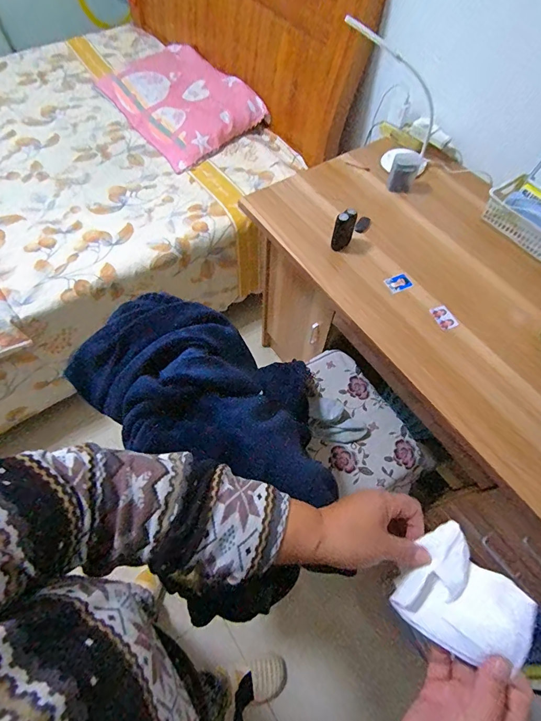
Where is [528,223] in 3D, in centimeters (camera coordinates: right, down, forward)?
(59.6, -31.8, 87.4)

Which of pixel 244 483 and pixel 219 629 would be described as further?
pixel 219 629

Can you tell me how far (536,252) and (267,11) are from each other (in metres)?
1.237

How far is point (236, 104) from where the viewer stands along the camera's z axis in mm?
1444

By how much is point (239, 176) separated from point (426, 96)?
26.09 inches

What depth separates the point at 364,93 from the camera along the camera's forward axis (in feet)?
3.739

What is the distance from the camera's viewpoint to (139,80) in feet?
5.226

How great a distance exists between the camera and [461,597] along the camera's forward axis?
357mm

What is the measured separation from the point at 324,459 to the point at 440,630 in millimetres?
616

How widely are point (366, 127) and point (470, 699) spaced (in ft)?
4.329

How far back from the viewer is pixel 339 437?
0.989 meters

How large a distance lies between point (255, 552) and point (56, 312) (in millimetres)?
1070

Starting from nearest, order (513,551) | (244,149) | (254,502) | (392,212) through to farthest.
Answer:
(254,502) < (513,551) < (392,212) < (244,149)

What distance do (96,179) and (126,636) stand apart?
150.0cm

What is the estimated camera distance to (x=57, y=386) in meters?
1.325

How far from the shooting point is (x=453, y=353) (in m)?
0.808

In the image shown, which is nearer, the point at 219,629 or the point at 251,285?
the point at 219,629

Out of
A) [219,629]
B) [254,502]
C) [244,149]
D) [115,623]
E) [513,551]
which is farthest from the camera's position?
[244,149]

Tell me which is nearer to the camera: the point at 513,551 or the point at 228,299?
the point at 513,551

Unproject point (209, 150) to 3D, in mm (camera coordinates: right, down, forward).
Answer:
(-236, -805, 1449)

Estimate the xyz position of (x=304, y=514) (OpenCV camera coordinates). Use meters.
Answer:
(0.031, 0.143, 0.351)

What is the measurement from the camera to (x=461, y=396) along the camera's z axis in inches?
31.71

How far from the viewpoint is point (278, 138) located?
147.9cm
